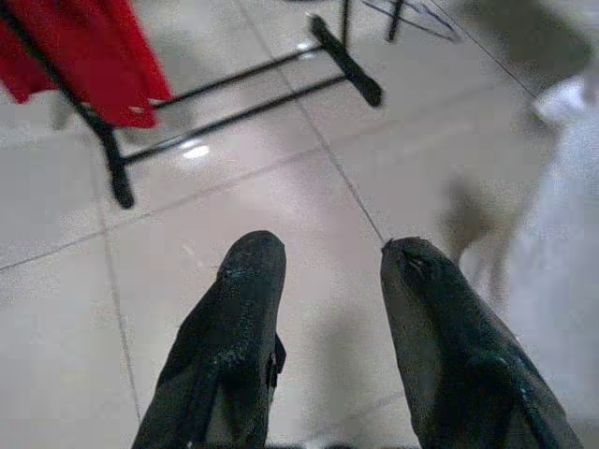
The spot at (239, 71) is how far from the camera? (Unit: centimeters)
102.0 cm.
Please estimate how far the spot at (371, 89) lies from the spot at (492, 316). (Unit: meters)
0.955 m.
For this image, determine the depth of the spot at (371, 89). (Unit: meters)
0.941 m.
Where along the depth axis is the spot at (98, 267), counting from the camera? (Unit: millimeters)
791 mm.
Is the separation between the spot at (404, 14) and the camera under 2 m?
Yes.
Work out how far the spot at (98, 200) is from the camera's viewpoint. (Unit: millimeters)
858 mm.
